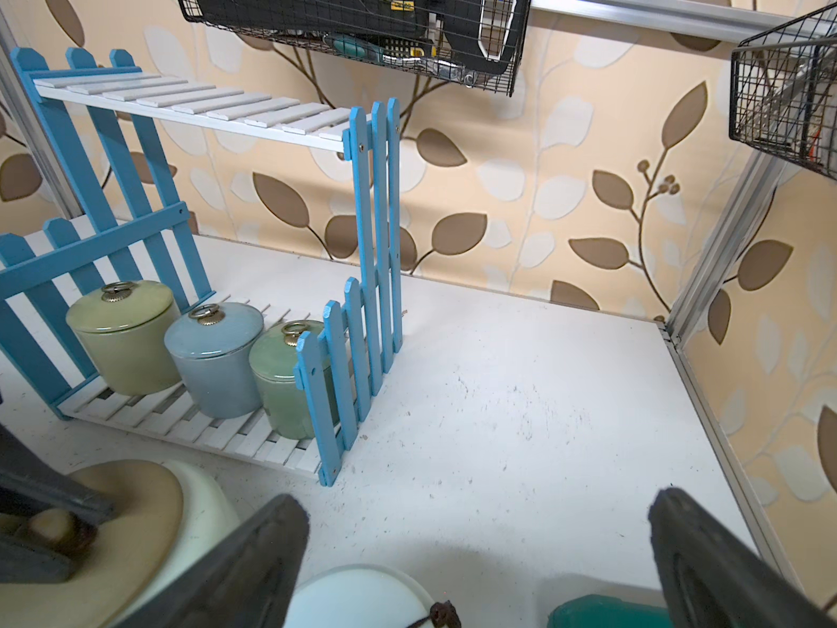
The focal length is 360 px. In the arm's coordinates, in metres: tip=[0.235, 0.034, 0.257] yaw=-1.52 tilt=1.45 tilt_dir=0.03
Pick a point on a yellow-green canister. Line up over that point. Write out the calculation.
Yellow-green canister: at (126, 337)
Where the gripper would land: below the image
Offset right in the image ≈ -0.321 m
Offset up in the image ≈ 0.220 m
Image right, in the arm's axes = (cos(yaw), sin(yaw)) = (cos(-1.52), sin(-1.52)) = (0.051, -0.999)
Image up, in the arm's axes = (-sin(yaw), cos(yaw)) = (0.999, 0.051)
Move = offset right × image right + offset up × image up = -0.321 × (0.051, -0.999) + 0.220 × (0.999, 0.051) = (0.203, 0.332) m
New position = tip + move = (0.235, 0.034) + (0.203, 0.332) = (0.438, 0.366) m
Length of the move = √(0.203² + 0.332²) = 0.389 m
Lined up to begin with (within 0.02 m)? 0.389 ≥ 0.02, so no
